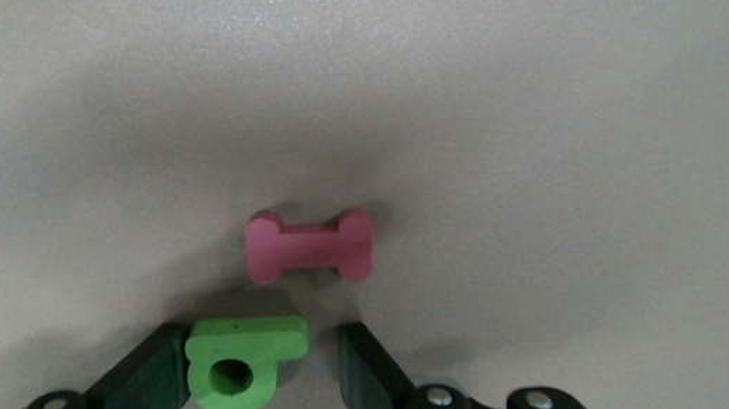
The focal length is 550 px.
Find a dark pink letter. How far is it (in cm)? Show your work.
Pixel: (311, 245)
Edge pixels: (245, 248), (373, 244)
Size in the image = √((373 - 245)² + (248 - 244)²) = 128 px
Physical size ≈ 3.2 cm
Depth = focal length × physical size / size in the image = 550 × 3.2 / 128 = 13.8 cm
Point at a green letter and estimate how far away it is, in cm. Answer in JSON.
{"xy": [242, 361], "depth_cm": 14.8}
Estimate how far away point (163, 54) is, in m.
0.137
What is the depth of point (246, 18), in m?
0.136
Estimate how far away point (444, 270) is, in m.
0.147
